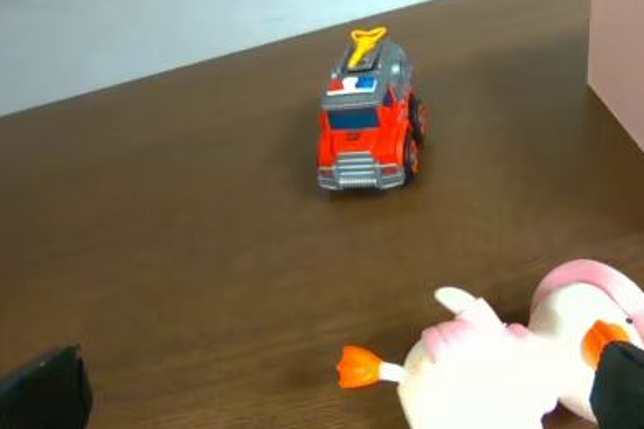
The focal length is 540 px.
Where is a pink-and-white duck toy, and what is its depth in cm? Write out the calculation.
Position in the image: (487, 373)
Edges: (412, 428), (638, 288)
Size in pixels = √((638 - 412)² + (428 - 288)²) = 266 px
Actual size ≈ 10.1 cm
Distance = focal length × actual size / size in pixels = 540 × 10.1 / 266 = 20.5 cm
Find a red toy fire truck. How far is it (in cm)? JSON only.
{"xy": [374, 124], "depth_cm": 32.5}
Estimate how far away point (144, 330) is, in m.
0.310
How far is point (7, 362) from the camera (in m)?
0.318
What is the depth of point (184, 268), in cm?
34.4
